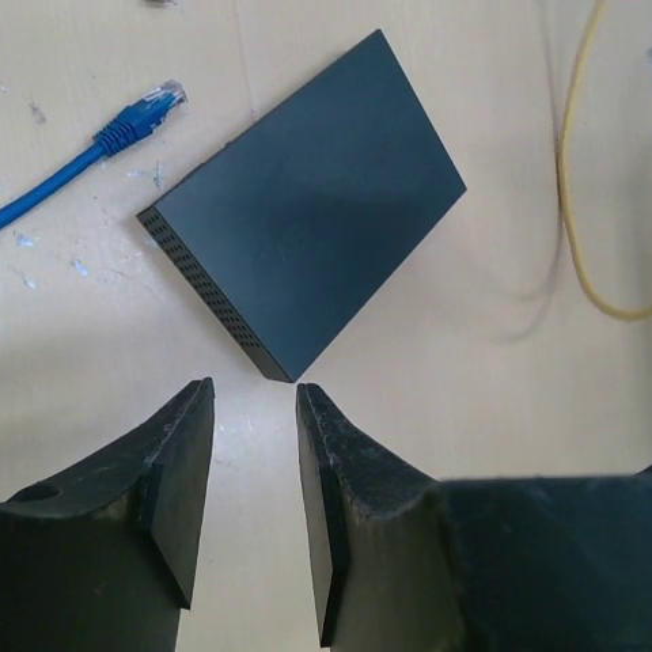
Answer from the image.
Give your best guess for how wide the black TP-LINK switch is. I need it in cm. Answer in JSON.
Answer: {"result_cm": 9.7}
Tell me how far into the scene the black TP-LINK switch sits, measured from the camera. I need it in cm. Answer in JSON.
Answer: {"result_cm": 24.0}
